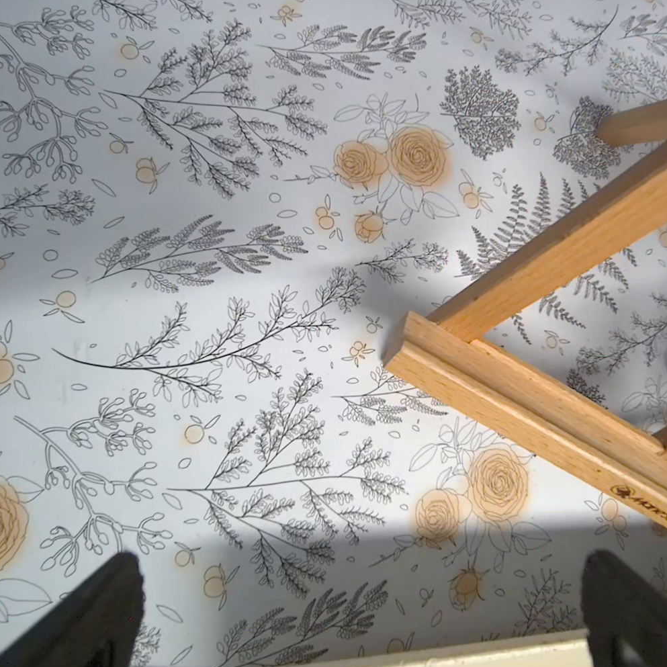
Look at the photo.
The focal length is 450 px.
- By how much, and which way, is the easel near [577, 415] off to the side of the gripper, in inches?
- Roughly 4.3 inches to the right for the easel near [577, 415].
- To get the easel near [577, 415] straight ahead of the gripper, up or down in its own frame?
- To aim directly at the easel near [577, 415], the end effector must shift, in its own frame, down.
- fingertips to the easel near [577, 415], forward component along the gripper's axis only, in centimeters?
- The easel near [577, 415]: 11.8 centimeters.
